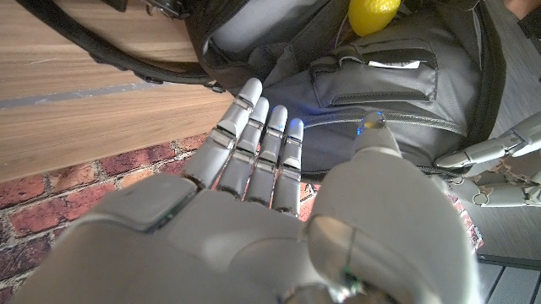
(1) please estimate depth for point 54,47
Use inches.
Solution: 8.8
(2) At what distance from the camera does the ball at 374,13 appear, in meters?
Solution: 0.243
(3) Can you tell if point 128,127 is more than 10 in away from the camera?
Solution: yep
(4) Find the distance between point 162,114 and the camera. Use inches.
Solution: 16.8
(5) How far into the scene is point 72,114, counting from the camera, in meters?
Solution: 0.320
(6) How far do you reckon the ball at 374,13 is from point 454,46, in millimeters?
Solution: 98
